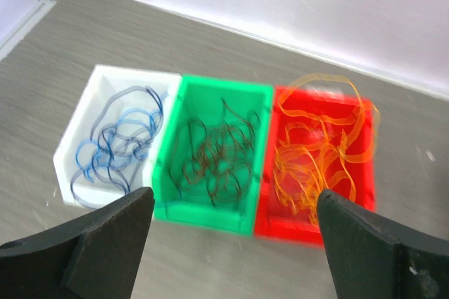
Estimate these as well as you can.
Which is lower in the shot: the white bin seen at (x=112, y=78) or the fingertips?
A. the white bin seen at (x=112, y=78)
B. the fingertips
B.
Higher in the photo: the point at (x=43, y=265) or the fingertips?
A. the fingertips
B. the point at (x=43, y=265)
A.
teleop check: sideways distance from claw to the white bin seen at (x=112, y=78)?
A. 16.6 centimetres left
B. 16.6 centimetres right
A.
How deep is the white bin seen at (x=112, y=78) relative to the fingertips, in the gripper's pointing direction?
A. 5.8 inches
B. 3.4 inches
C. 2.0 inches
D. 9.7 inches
D.
